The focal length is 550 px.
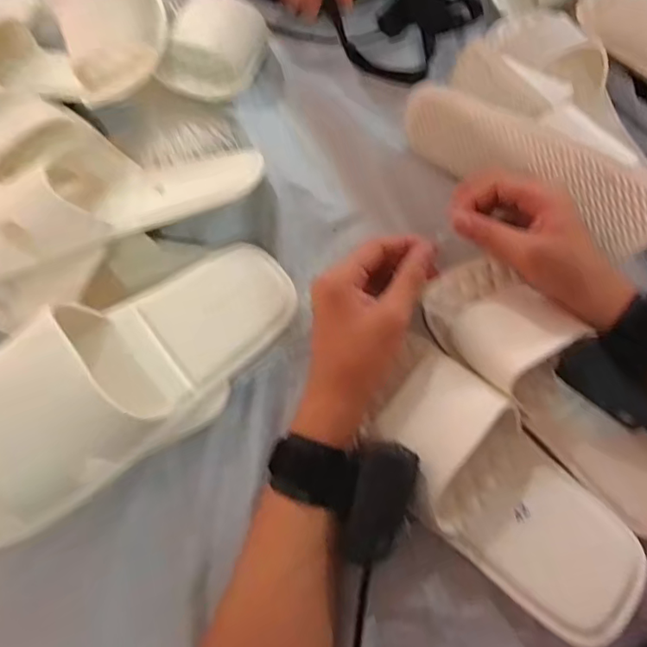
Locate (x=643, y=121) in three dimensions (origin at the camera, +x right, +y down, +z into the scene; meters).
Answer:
(0.321, -0.201, 0.478)

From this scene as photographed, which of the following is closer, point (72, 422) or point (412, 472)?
point (412, 472)

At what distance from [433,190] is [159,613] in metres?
0.375

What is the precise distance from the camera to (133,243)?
1.648 ft

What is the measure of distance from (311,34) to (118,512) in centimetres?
50.3

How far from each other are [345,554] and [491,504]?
103mm

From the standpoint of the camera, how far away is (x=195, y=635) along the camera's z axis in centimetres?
42.1

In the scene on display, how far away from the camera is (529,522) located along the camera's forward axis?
382 mm

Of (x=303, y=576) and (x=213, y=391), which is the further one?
(x=213, y=391)

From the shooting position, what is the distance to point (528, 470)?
0.393 meters

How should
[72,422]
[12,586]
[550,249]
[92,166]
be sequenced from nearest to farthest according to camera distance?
1. [550,249]
2. [72,422]
3. [12,586]
4. [92,166]

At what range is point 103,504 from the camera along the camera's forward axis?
460mm

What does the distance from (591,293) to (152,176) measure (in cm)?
40.0

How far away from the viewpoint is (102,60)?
0.559 meters

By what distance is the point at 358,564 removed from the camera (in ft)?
1.257

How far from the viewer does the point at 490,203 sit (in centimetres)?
39.6

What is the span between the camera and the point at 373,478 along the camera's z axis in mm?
381

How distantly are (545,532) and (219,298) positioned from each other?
0.962 ft

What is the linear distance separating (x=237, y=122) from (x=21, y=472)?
34.5 centimetres

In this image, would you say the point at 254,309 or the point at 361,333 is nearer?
the point at 361,333

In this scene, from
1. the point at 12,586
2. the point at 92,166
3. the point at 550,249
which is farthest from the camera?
the point at 92,166

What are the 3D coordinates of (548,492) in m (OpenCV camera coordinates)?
(0.156, 0.111, 0.383)

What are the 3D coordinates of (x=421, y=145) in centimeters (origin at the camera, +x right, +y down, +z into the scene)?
(9.1, -16.5, 47.1)
